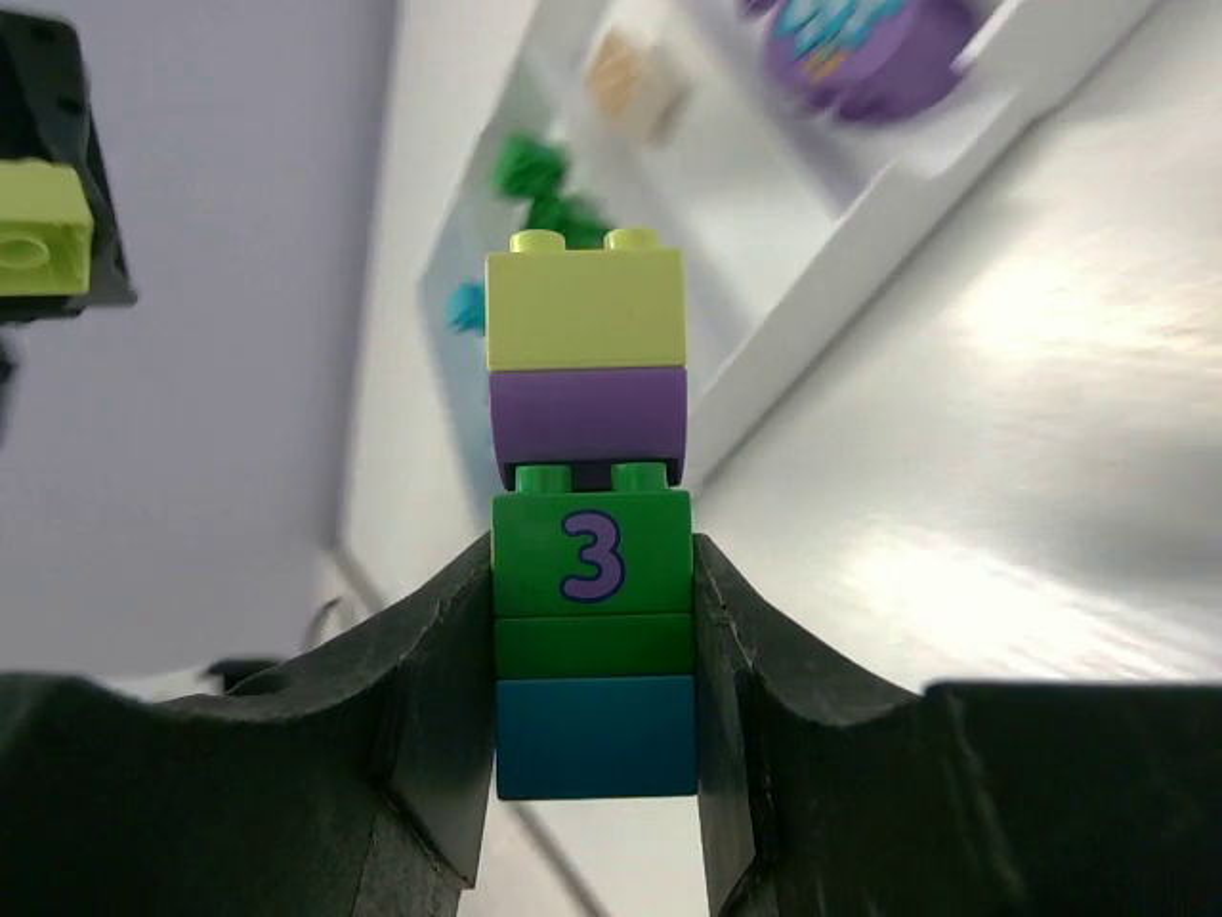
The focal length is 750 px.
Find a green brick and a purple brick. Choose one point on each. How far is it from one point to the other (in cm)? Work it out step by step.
Green brick: at (608, 553), depth ≈ 12.0 cm
Purple brick: at (587, 421), depth ≈ 12.1 cm
Offset across the image ≈ 2.1 cm
Depth offset = 12.1 - 12.0 = 0.1 cm
Distance = √(offset across the image² + depth offset²) = √(2.1² + 0.1²) = 2.1 cm
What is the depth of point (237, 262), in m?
0.745
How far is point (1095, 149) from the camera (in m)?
0.201
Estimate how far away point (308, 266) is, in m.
0.781
